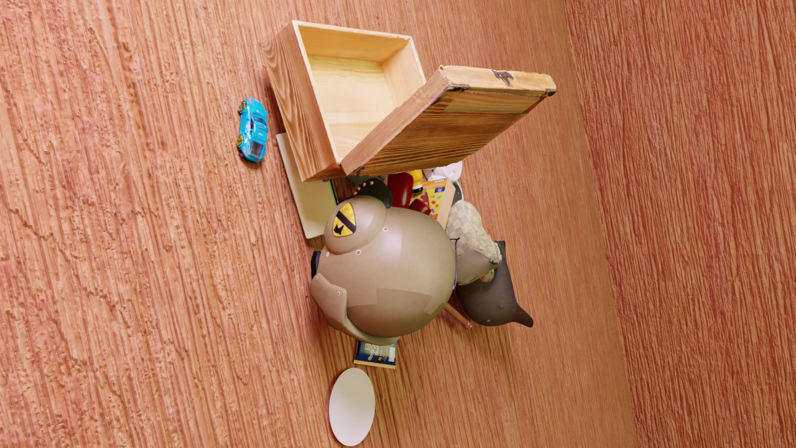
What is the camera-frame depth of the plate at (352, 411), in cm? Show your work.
Edges: (351, 367), (351, 446)
Physical size parallel to the image plane ≈ 14.3 cm
Size in pixels = 446 - 367 = 79 px
Focal length ≈ 570 px
Distance = focal length × physical size / size in pixels = 570 × 14.3 / 79 = 103.2 cm
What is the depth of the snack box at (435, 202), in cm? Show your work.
Edges: (412, 197), (446, 227)
Physical size parallel to the image plane ≈ 10.3 cm
Size in pixels = √((446 - 412)² + (227 - 197)²) = 45 px
Distance = focal length × physical size / size in pixels = 570 × 10.3 / 45 = 130.5 cm
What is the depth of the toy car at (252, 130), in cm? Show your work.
Edges: (254, 98), (250, 161)
Physical size parallel to the image plane ≈ 10.0 cm
Size in pixels = √((254 - 250)² + (161 - 98)²) = 63 px
Distance = focal length × physical size / size in pixels = 570 × 10.0 / 63 = 90.5 cm
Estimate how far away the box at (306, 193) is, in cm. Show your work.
Edges: (284, 133), (316, 237)
Physical size parallel to the image plane ≈ 19.2 cm
Size in pixels = √((316 - 284)² + (237 - 133)²) = 109 px
Distance = focal length × physical size / size in pixels = 570 × 19.2 / 109 = 100.4 cm
